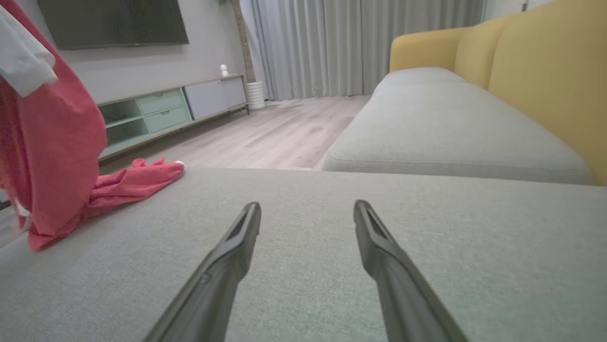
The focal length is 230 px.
Input: Estimate the camera's range to the low TV cabinet at (x=156, y=114).
1: 2.0m
2: 3.0m
3: 7.0m
4: 4.6m
Output: 1
Input: So how far away from us is the surface at (x=438, y=42) in this picture?
1: 4.9m
2: 3.3m
3: 2.1m
Output: 3
Input: Where along the depth axis is the surface at (x=218, y=117), counting from the camera?
1: 5.2m
2: 3.1m
Output: 2
